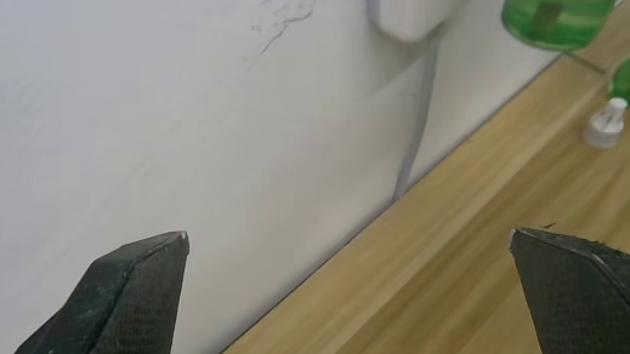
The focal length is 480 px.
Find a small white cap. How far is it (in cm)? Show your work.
Location: (602, 133)
Edges: (596, 146), (620, 98)
Size in the image = sqrt((620 - 596)**2 + (146 - 98)**2) = 54 px
True size ~ 4.0 cm
Distance = focal length * true size / size in the image = 480 * 4.0 / 54 = 35.6 cm
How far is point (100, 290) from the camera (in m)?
0.07
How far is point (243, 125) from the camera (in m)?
0.23
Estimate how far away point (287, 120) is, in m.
0.25
